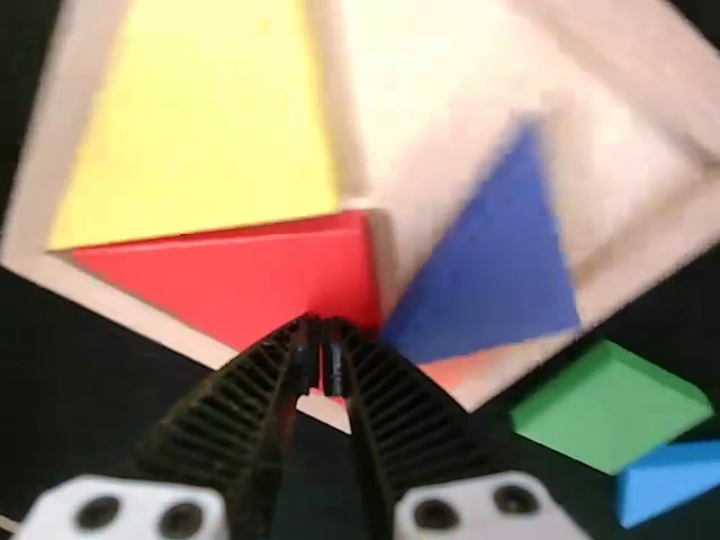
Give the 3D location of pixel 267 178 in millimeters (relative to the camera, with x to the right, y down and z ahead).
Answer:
(-19, -18, 111)

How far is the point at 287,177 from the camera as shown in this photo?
0.363 feet

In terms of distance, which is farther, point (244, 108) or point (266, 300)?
point (266, 300)

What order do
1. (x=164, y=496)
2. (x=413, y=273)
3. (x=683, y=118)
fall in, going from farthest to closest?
(x=413, y=273) > (x=683, y=118) > (x=164, y=496)

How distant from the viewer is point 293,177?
0.110 metres

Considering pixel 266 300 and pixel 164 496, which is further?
pixel 266 300

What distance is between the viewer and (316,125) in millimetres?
103

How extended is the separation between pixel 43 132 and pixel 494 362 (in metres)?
0.119

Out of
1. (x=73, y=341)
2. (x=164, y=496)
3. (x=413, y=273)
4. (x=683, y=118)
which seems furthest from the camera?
(x=73, y=341)

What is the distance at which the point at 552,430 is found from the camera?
144mm

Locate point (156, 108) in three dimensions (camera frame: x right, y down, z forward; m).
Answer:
(-0.040, -0.031, 0.104)

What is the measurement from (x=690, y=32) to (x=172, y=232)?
0.367 feet

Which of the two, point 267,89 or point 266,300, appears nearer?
point 267,89

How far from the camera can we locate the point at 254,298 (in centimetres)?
13.0

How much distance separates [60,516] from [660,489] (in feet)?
0.540

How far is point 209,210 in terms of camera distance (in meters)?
0.117

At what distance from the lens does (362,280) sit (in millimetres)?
123

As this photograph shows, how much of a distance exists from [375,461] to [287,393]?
0.097 ft

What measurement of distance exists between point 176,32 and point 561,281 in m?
0.094

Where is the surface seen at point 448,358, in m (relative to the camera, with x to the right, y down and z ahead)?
(0.024, 0.025, 0.130)

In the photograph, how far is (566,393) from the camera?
0.444ft

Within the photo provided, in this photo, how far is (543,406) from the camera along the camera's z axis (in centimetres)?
14.0
